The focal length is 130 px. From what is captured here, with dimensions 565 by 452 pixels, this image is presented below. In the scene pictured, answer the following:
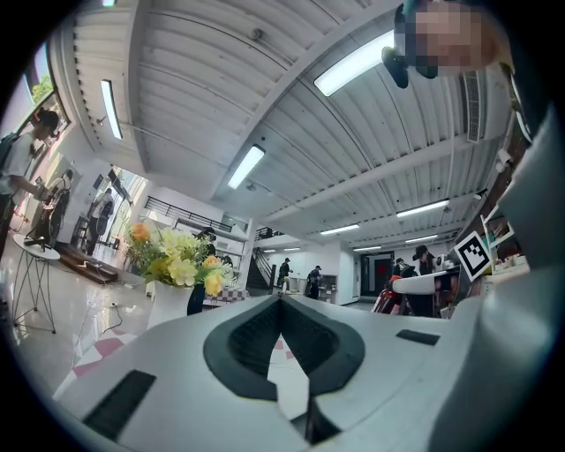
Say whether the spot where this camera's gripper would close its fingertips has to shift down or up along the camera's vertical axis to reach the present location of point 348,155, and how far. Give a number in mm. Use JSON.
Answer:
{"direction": "up", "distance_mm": 1180}

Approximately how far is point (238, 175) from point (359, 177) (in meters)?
2.186

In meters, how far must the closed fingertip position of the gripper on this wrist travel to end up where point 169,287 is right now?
0.223

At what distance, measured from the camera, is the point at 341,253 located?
4891mm

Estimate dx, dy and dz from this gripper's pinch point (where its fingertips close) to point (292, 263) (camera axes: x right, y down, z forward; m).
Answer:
(0.378, 1.614, 5.458)

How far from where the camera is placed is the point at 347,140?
65.72 inches

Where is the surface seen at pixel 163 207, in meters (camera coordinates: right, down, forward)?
(-6.281, -0.882, 5.586)

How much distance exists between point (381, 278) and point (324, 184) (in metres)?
5.098

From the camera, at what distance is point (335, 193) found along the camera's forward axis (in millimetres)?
2644

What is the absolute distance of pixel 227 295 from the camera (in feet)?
5.442

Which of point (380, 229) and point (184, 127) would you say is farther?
point (380, 229)

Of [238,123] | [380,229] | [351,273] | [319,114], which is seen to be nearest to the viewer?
[319,114]

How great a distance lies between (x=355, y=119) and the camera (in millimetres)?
1349

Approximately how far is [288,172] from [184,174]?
255.0 centimetres

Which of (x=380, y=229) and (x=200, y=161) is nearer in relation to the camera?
(x=200, y=161)

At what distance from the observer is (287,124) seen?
62.43 inches

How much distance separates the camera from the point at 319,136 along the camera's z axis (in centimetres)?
170.0

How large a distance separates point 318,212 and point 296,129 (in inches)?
99.69

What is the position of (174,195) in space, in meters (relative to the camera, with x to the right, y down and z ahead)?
(-5.505, -1.472, 5.550)

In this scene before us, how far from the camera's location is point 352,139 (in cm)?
161.3

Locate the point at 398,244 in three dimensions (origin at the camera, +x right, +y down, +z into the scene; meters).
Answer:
(4.775, 0.809, 4.512)

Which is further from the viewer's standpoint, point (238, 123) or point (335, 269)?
point (335, 269)

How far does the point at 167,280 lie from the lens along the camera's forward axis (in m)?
0.174

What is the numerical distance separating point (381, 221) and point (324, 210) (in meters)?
1.863

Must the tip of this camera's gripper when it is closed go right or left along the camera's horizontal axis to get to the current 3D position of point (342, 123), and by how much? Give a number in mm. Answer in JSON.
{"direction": "right", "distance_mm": 776}

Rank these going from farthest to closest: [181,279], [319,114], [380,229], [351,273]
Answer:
[351,273] > [380,229] > [319,114] > [181,279]

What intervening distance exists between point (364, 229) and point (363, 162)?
304.7 cm
